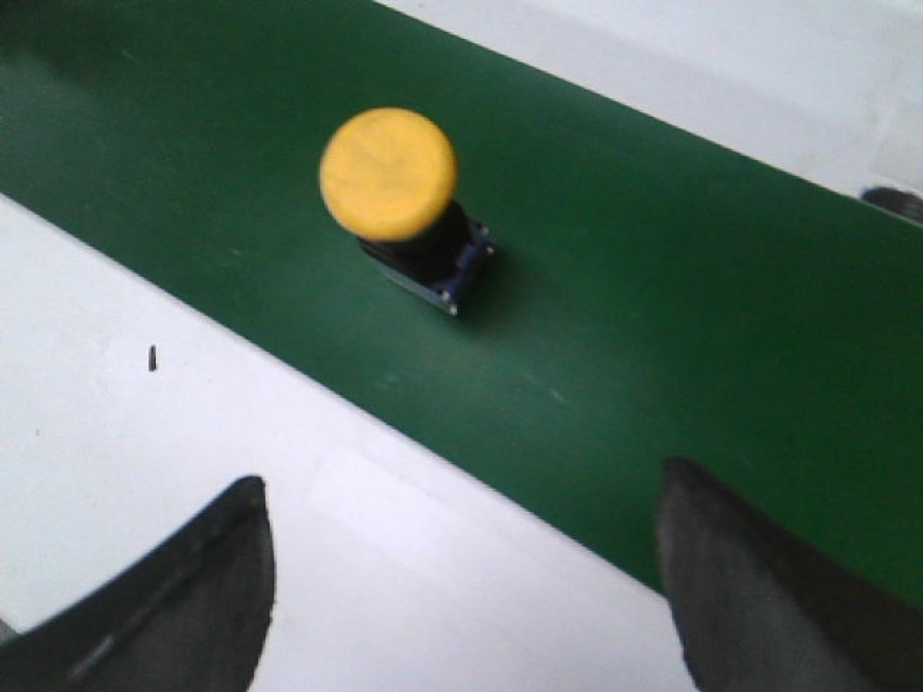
If the green conveyor belt near (681, 299) is to end up where the yellow button near (390, 169) is now, must it go left or right in the camera view?
[A] left [B] right
Answer:
A
After turning the image a quarter turn counterclockwise, would the yellow button near (390, 169) sit above or below the green conveyor belt near (681, 299)?
[A] above [B] below
Answer:
B
